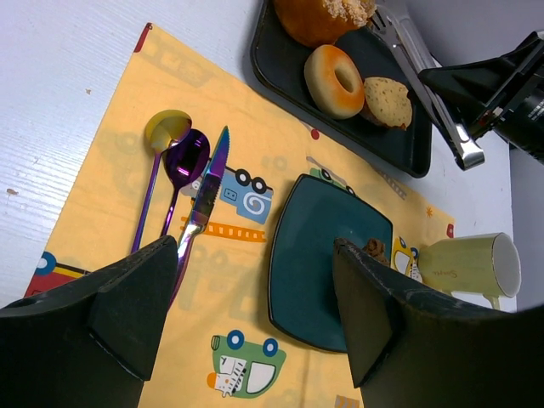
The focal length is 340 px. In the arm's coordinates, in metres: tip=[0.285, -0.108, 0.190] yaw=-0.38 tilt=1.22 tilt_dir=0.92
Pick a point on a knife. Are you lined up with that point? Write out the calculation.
Knife: pixel (205, 200)
Spot straight below the gripper: (141, 267)
Error right in the picture ≈ 0.053 m
Error up in the picture ≈ 0.067 m
Picture right, in the arm's axes = (cos(yaw), sin(yaw)) = (cos(-0.38), sin(-0.38)) = (0.929, -0.371)
Picture up, in the arm's axes = (-sin(yaw), cos(yaw)) = (0.371, 0.929)
Move = error right × picture right + error up × picture up = 0.053 × (0.929, -0.371) + 0.067 × (0.371, 0.929) = (0.074, 0.043) m
Target = tip + move = (0.285, -0.108) + (0.074, 0.043) = (0.359, -0.065) m
Distance to move = √(0.074² + 0.043²) = 0.086 m
Lined up (within 0.02 m)? 0.086 ≥ 0.02, so no
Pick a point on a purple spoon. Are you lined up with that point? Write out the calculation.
Purple spoon: pixel (185, 161)
Spot straight below the gripper: (141, 267)
Error right in the picture ≈ 0.025 m
Error up in the picture ≈ 0.097 m
Picture right, in the arm's axes = (cos(yaw), sin(yaw)) = (cos(-0.38), sin(-0.38)) = (0.929, -0.371)
Picture up, in the arm's axes = (-sin(yaw), cos(yaw)) = (0.371, 0.929)
Move = error right × picture right + error up × picture up = 0.025 × (0.929, -0.371) + 0.097 × (0.371, 0.929) = (0.059, 0.081) m
Target = tip + move = (0.285, -0.108) + (0.059, 0.081) = (0.344, -0.027) m
Distance to move = √(0.059² + 0.081²) = 0.100 m
Lined up (within 0.02 m)? 0.100 ≥ 0.02, so no
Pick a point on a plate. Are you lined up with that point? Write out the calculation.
Plate: pixel (320, 212)
Spot straight below the gripper: (141, 267)
Error right in the picture ≈ 0.189 m
Error up in the picture ≈ 0.069 m
Picture right, in the arm's axes = (cos(yaw), sin(yaw)) = (cos(-0.38), sin(-0.38)) = (0.929, -0.371)
Picture up, in the arm's axes = (-sin(yaw), cos(yaw)) = (0.371, 0.929)
Move = error right × picture right + error up × picture up = 0.189 × (0.929, -0.371) + 0.069 × (0.371, 0.929) = (0.201, -0.006) m
Target = tip + move = (0.285, -0.108) + (0.201, -0.006) = (0.486, -0.114) m
Distance to move = √(0.201² + (-0.006)²) = 0.201 m
Lined up (within 0.02 m)? 0.201 ≥ 0.02, so no
